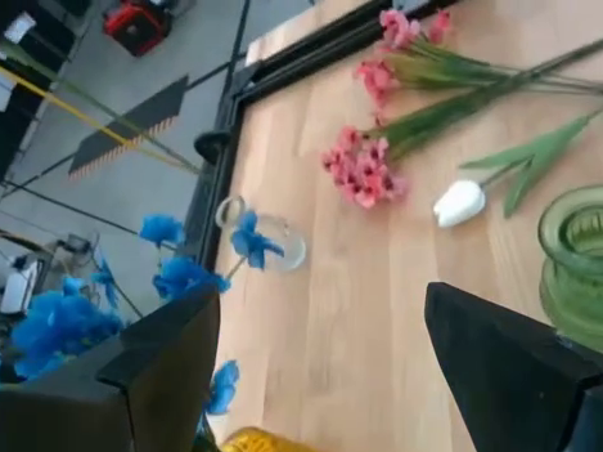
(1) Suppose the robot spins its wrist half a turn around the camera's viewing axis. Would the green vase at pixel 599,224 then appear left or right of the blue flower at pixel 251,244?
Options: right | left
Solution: left
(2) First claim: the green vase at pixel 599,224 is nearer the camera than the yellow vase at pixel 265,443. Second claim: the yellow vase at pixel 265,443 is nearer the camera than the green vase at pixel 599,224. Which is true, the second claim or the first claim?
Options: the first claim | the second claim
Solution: the first claim
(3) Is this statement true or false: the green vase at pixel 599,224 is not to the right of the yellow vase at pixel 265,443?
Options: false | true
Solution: false
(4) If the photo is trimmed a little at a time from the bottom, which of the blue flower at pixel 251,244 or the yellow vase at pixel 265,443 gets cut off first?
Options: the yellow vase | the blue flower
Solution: the yellow vase
